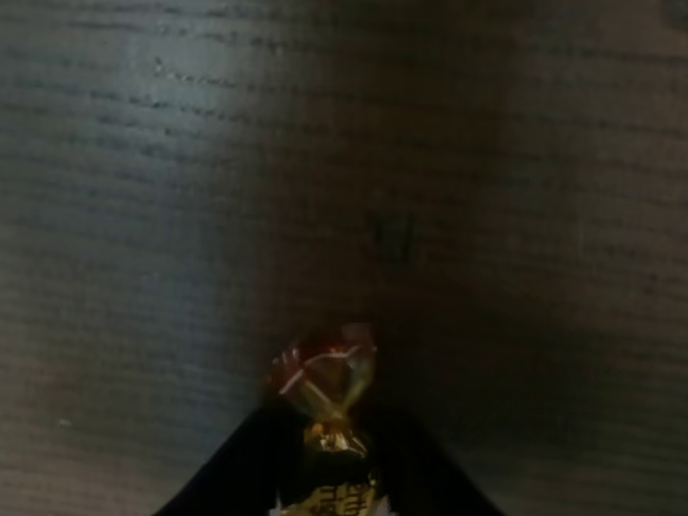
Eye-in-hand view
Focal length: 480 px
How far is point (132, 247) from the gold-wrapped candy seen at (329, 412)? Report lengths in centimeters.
About 4.6 centimeters apart.
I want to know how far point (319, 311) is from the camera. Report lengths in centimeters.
Close to 8.9 centimeters.
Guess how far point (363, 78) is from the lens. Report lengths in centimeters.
About 7.6 centimeters.
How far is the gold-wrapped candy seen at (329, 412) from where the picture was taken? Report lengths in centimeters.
Roughly 8.1 centimeters from the viewpoint.
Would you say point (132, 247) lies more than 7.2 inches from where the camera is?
Nope.
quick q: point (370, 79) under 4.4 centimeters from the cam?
Nope.
